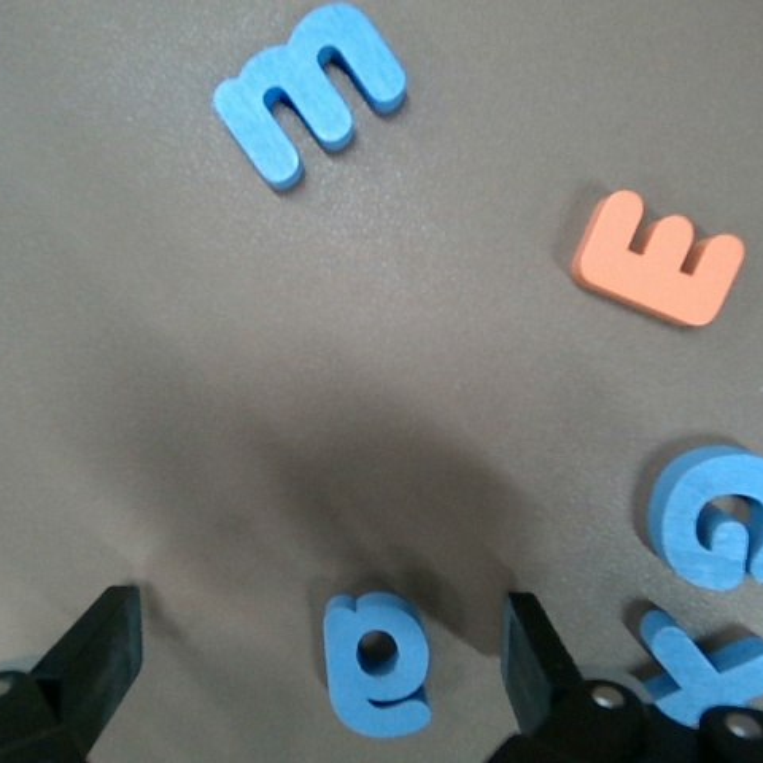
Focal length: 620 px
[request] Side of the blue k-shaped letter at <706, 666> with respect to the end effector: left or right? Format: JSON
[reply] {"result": "right"}
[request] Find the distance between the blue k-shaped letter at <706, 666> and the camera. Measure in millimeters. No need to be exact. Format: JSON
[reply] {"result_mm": 140}
